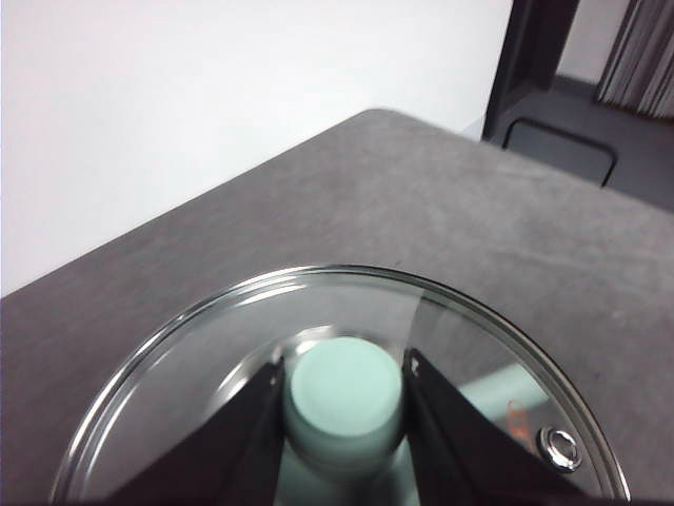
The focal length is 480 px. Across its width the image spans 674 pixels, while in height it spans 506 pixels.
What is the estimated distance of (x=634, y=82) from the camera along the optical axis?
285.5 cm

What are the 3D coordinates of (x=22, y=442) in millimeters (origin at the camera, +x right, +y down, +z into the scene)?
(-269, 157, 398)

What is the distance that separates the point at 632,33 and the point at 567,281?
2.866m

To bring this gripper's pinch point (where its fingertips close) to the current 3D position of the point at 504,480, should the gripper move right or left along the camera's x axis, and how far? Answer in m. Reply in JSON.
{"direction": "right", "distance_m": 0.022}

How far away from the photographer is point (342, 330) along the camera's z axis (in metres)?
0.189

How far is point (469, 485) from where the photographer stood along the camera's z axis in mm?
72

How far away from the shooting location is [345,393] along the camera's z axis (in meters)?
0.107

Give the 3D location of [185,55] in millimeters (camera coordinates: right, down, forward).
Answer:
(-186, -231, 560)

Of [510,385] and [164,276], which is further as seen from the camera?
[164,276]

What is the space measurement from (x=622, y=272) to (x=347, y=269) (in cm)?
53.8

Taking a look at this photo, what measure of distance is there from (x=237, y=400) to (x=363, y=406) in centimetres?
2.7

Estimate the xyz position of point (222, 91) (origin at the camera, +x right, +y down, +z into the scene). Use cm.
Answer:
(-16.0, -21.2, 62.8)

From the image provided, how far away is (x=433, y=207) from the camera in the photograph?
0.694 meters

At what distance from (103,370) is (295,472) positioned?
411mm

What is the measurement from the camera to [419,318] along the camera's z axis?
189 millimetres

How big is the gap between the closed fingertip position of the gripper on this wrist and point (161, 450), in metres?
0.075

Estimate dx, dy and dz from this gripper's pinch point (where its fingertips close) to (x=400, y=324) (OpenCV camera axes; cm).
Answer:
(2.1, -0.2, 6.4)

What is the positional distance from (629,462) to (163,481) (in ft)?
1.549

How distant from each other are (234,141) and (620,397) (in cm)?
56.6

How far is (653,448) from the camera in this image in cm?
43.3

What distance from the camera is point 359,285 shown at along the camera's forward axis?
7.97 inches

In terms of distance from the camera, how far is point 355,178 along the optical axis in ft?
2.424

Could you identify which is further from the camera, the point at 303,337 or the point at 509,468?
the point at 303,337

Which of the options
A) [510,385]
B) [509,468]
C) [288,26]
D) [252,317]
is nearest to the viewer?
[509,468]

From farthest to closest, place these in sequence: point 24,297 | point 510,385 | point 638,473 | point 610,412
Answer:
1. point 24,297
2. point 610,412
3. point 638,473
4. point 510,385

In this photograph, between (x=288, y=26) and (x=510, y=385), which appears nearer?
(x=510, y=385)

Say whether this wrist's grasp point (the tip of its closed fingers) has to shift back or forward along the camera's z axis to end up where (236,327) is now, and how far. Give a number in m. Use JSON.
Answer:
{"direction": "forward", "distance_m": 0.064}
